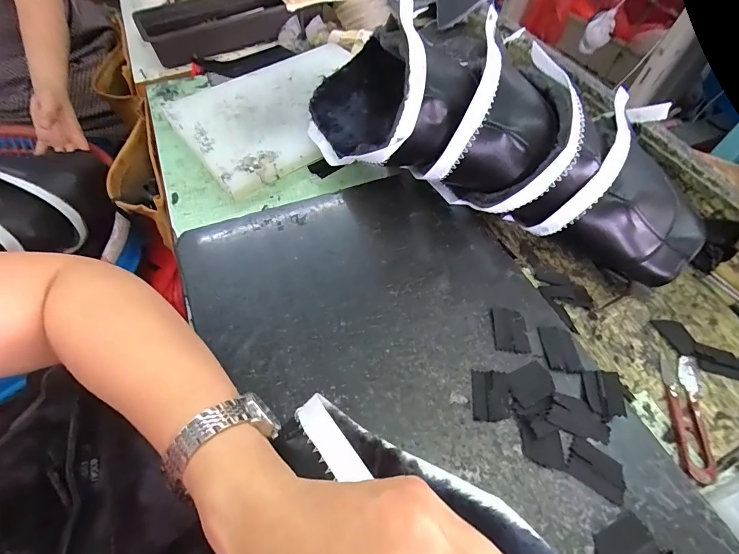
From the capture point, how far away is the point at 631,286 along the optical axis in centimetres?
40.3

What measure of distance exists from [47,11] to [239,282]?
89.9cm

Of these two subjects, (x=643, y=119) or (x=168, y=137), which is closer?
(x=643, y=119)

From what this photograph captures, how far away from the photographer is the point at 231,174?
0.448 m

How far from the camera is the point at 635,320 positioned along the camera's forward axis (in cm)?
38.1

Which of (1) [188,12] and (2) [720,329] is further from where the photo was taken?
(1) [188,12]

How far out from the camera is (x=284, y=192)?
1.515 feet

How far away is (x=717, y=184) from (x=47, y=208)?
0.851 m

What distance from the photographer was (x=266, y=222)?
39.2 centimetres

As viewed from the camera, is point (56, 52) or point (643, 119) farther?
point (56, 52)

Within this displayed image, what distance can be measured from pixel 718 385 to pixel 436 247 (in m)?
0.278

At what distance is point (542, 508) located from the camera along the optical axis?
0.868ft

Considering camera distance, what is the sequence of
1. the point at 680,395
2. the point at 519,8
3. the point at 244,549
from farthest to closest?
the point at 519,8, the point at 680,395, the point at 244,549

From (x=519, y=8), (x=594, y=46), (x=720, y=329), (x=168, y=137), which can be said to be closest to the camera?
(x=720, y=329)

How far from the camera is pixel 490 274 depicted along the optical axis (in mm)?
374

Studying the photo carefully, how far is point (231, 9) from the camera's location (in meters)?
0.714

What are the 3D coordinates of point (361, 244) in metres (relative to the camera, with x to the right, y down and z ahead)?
(-0.009, -0.034, 0.382)

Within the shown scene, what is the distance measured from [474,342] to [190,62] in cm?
68.2

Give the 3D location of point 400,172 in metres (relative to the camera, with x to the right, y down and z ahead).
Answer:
(0.036, -0.125, 0.445)

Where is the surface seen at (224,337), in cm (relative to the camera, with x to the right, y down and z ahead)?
(-12.5, 5.1, 32.1)

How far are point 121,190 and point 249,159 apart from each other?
28.7cm

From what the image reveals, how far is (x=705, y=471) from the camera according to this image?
11.97 inches

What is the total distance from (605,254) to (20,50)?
114.1 centimetres
